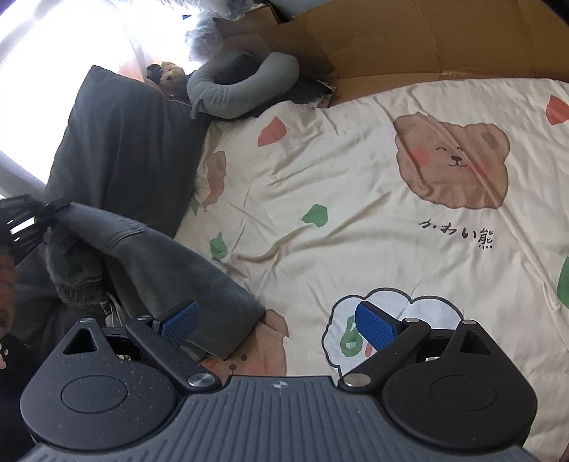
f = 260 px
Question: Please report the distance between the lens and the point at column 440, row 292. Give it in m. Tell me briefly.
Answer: In this image, the depth of the point at column 440, row 292 is roughly 0.226 metres.

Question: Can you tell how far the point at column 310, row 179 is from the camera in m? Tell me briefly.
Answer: The point at column 310, row 179 sits 0.416 metres from the camera.

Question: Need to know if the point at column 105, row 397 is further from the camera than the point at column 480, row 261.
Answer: no

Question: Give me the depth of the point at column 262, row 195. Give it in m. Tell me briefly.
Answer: The point at column 262, row 195 is at a depth of 0.459 metres.

